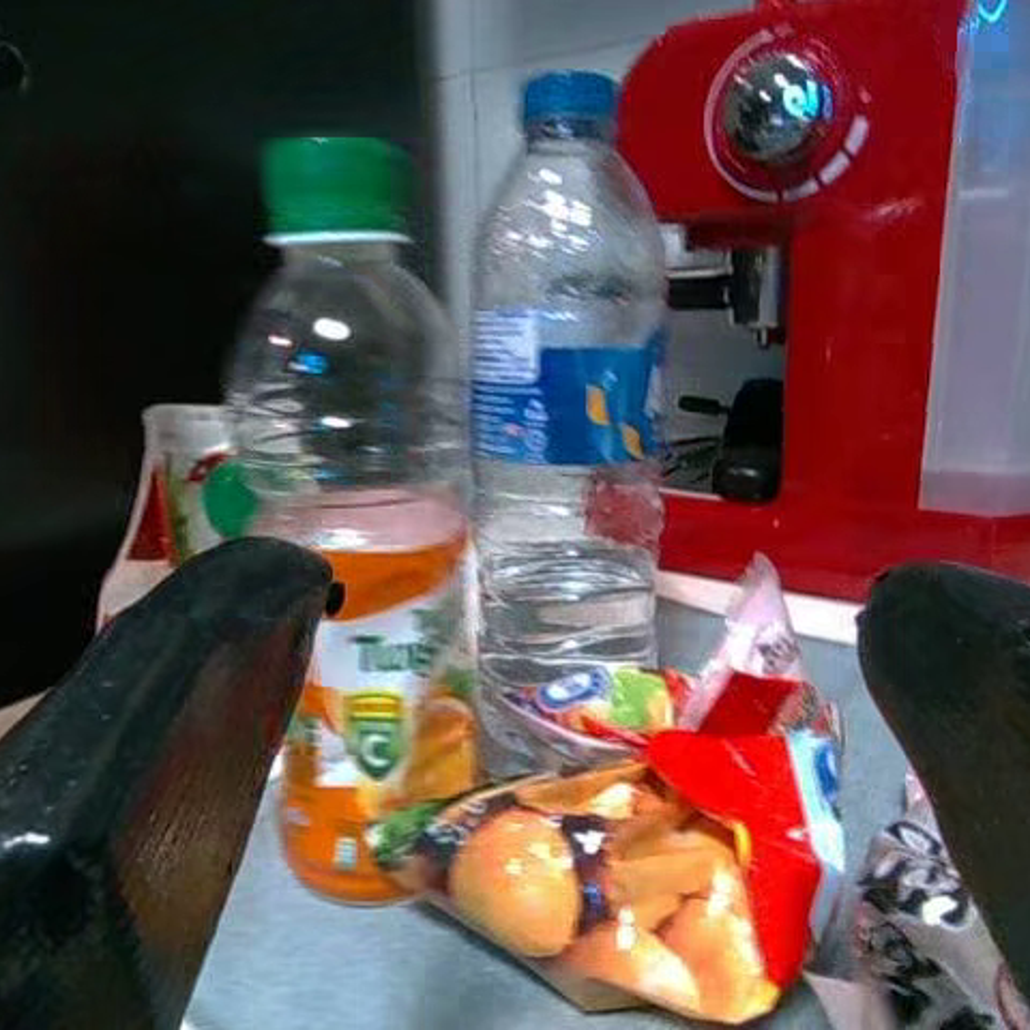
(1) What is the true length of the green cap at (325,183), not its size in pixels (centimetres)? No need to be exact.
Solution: 3
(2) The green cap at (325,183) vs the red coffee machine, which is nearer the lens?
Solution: green cap
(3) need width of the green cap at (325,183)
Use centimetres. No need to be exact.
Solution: 2
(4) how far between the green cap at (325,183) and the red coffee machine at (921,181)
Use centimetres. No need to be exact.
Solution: 29
